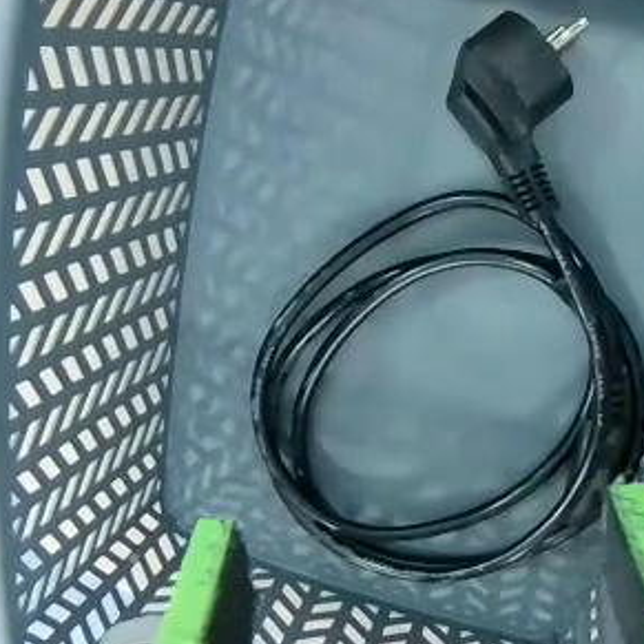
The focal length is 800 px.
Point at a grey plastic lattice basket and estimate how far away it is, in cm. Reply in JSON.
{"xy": [240, 7], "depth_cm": 29.3}
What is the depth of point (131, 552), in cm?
33.0
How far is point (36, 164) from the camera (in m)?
0.212
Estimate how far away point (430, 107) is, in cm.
29.3
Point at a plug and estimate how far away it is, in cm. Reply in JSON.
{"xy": [510, 85], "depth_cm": 25.0}
